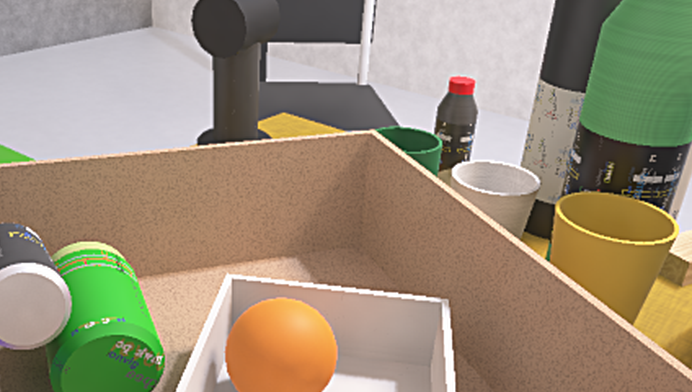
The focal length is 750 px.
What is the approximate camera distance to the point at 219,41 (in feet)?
2.657

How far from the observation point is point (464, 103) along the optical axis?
2.905 feet

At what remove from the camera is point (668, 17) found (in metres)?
0.574

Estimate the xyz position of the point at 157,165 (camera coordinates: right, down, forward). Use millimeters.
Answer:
(-157, -25, 613)

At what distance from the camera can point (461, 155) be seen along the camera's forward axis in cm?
90.7

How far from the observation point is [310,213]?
69.7cm

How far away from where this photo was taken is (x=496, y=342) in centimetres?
54.0

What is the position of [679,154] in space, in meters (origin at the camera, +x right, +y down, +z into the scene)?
(0.261, -0.032, 0.614)

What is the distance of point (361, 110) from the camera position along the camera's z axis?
2.011 metres

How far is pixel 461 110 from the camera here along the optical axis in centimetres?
88.5

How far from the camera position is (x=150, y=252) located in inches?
25.33
